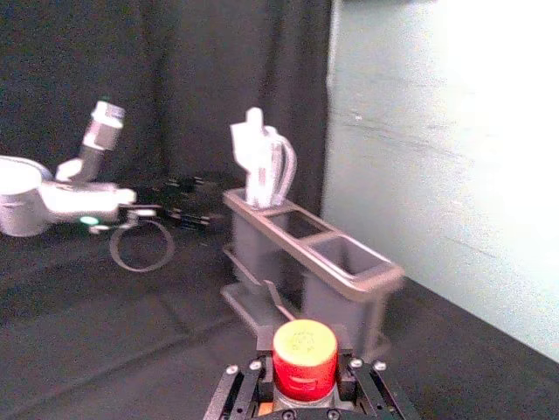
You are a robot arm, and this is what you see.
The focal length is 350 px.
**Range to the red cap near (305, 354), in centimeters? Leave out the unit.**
12.8

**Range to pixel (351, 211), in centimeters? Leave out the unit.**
105.4

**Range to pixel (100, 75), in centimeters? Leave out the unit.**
78.3

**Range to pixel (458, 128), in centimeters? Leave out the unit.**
74.3

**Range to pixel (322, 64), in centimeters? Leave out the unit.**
97.5

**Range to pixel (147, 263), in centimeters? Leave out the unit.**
56.8

